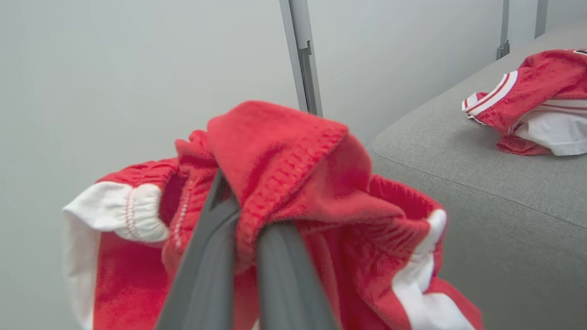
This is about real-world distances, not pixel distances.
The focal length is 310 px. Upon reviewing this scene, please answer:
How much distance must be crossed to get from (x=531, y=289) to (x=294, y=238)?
454 mm

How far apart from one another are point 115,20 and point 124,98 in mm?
128

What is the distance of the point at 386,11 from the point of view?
2.834 feet

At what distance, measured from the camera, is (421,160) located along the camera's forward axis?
0.513 metres

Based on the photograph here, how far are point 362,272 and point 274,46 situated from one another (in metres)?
0.634

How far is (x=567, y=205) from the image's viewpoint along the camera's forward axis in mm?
379

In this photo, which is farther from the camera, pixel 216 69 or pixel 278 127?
pixel 216 69

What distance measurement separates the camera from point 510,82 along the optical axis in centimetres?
45.0

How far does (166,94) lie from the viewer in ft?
1.795

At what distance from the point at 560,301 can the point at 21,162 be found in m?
0.740

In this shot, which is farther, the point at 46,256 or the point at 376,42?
the point at 376,42

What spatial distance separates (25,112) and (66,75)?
82 millimetres

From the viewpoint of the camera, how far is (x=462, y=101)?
622 mm

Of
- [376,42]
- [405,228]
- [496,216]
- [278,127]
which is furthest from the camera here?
[376,42]

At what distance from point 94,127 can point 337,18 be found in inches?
23.98

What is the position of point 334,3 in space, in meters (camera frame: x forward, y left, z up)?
(0.741, -0.101, 0.395)

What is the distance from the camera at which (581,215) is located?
367 millimetres

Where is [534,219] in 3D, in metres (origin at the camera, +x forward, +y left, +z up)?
(0.392, -0.279, -0.062)

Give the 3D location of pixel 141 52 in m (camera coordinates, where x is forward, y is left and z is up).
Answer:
(0.497, 0.263, 0.195)

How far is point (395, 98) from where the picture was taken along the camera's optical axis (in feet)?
3.334

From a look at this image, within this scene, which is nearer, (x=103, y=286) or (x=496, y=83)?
(x=103, y=286)

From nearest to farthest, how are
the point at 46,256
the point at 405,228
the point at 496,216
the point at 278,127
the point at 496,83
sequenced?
the point at 278,127, the point at 405,228, the point at 496,216, the point at 46,256, the point at 496,83

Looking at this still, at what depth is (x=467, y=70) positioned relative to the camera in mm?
1252
